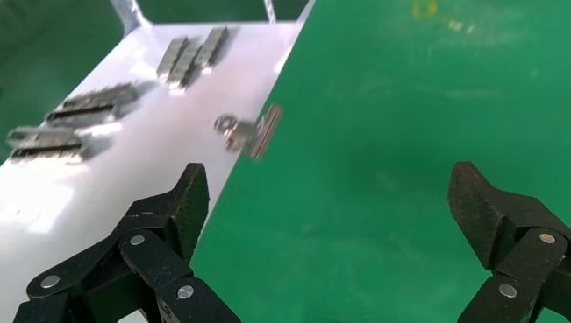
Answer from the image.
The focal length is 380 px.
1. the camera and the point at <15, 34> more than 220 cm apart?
Yes.
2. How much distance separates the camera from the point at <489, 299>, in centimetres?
8.1 cm, roughly.
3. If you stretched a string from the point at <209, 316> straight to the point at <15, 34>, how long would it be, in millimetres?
About 3631 mm, straight-line.
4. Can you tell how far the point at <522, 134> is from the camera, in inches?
It's roughly 13.5 in from the lens.
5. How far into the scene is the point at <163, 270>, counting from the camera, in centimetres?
It's about 9.6 cm away.
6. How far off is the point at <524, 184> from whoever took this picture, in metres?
The camera is 0.309 m from the point at <524, 184>.
